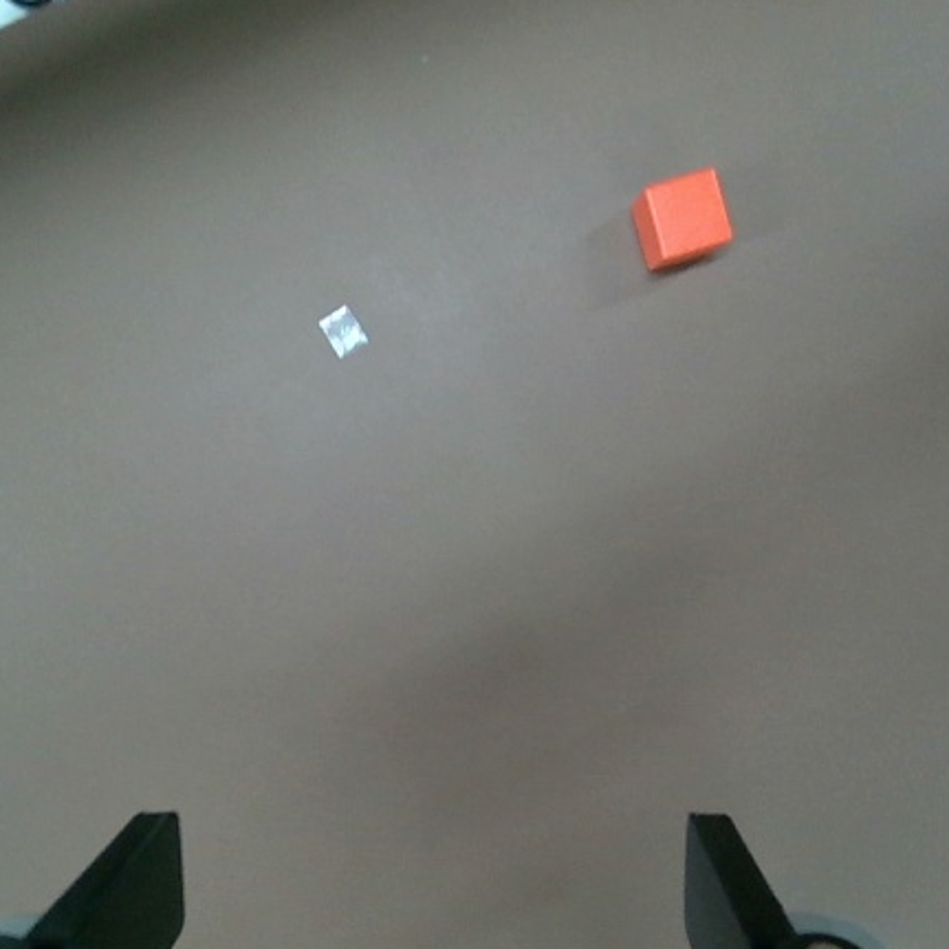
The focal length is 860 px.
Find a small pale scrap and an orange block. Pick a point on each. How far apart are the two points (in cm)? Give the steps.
Small pale scrap: pixel (344, 333), depth ≈ 61.1 cm
Orange block: pixel (683, 214), depth ≈ 56.4 cm
Difference in the image plane ≈ 24.3 cm
Depth difference = 61.1 − 56.4 = 4.7 cm
Straight-line distance = √(difference in the image plane² + depth difference²) = √(24.3² + 4.7²) = 24.8 cm
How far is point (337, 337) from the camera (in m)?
0.612
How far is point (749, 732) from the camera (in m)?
0.659
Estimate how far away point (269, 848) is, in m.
0.657
